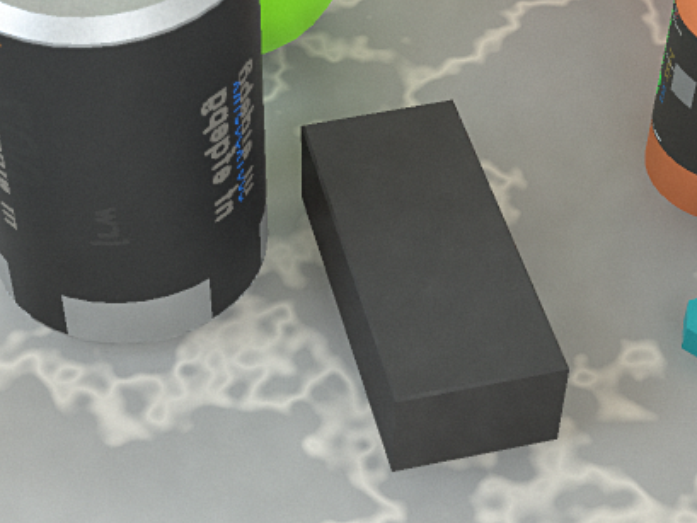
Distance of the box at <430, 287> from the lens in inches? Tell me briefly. Looks like 16.7 inches.
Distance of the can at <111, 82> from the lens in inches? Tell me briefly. Looks like 14.8 inches.
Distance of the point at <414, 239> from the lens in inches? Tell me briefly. Looks like 17.1 inches.
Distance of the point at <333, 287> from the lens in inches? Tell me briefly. Looks like 18.0 inches.
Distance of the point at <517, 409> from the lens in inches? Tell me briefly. Looks like 16.4 inches.
